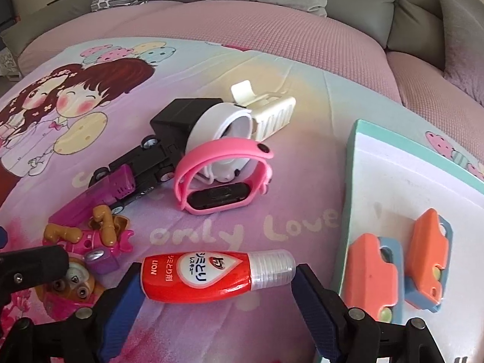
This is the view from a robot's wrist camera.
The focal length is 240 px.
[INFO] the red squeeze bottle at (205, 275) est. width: 0.022 m
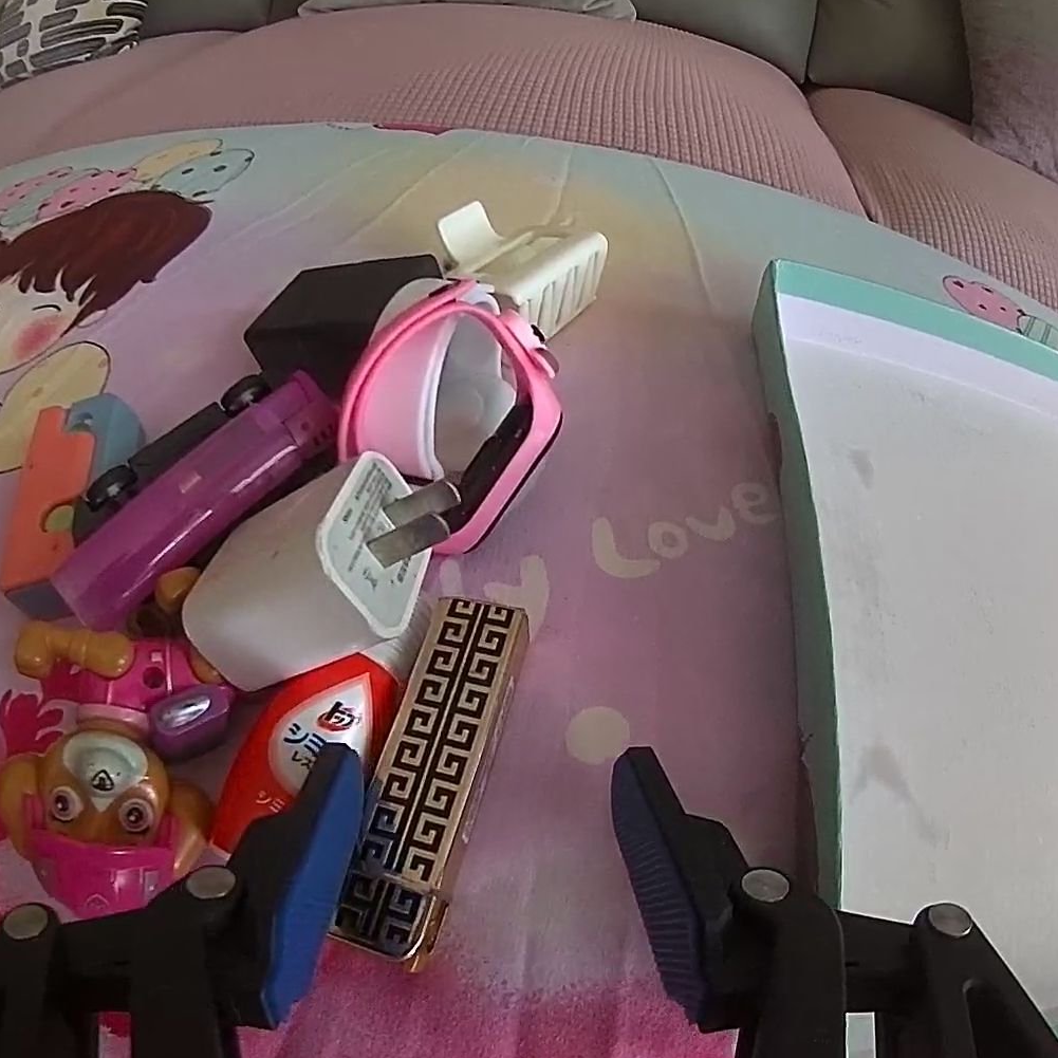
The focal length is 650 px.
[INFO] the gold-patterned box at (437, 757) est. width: 0.021 m
